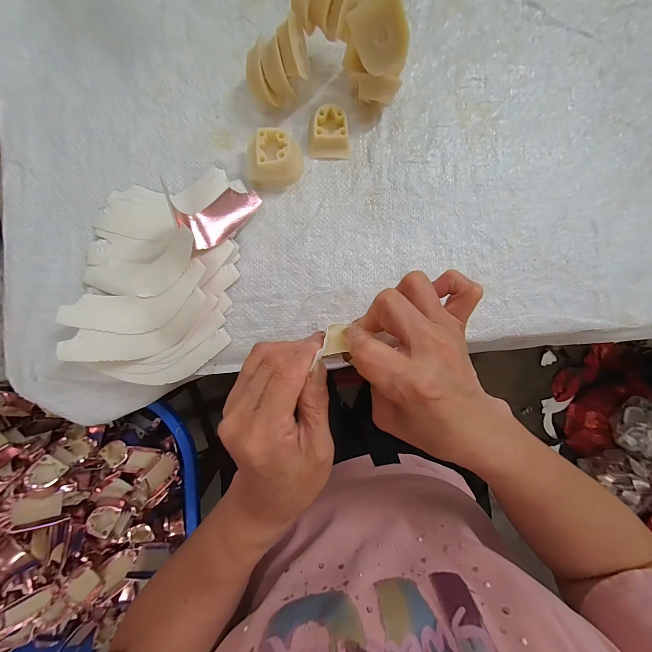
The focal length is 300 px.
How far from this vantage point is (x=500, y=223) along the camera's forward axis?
291 millimetres

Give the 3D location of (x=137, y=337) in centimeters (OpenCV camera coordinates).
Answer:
(-15.3, 1.0, 24.2)

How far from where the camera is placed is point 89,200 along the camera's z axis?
0.261m

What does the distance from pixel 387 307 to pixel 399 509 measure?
0.618 ft

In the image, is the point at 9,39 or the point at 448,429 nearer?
the point at 448,429

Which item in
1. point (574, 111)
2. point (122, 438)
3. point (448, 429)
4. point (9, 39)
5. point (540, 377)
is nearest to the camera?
point (448, 429)

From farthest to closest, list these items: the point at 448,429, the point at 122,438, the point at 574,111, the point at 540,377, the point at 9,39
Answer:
the point at 540,377, the point at 122,438, the point at 574,111, the point at 9,39, the point at 448,429

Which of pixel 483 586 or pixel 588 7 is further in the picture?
pixel 588 7

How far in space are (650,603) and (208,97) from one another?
1.629 ft

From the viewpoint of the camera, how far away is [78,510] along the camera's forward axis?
35.9 cm

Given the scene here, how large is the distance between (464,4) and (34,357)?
51.8 centimetres

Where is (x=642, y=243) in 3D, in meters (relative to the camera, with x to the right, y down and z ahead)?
(0.315, -0.082, 0.296)

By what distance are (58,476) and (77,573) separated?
150 millimetres

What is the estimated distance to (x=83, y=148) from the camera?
0.264 meters

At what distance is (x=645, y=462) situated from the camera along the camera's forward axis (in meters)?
0.870

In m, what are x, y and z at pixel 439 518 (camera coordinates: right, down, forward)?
(0.091, 0.154, 0.239)

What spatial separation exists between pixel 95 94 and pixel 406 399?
0.367m

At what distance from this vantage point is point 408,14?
29.5 centimetres

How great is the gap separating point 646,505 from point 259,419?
1235mm

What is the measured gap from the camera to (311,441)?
172 mm

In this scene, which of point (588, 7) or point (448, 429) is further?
point (588, 7)

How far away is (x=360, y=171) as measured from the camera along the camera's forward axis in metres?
0.282

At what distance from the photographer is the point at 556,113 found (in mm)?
298
